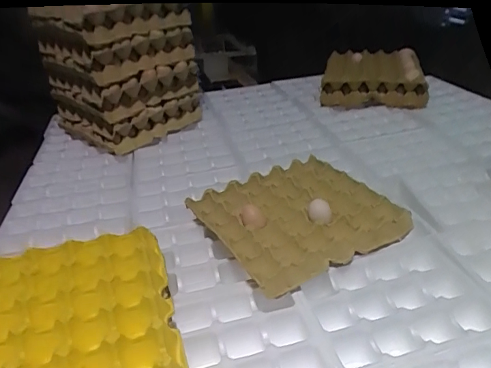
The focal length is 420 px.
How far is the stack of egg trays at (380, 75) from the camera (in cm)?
135.1
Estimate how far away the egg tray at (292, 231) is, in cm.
72.9
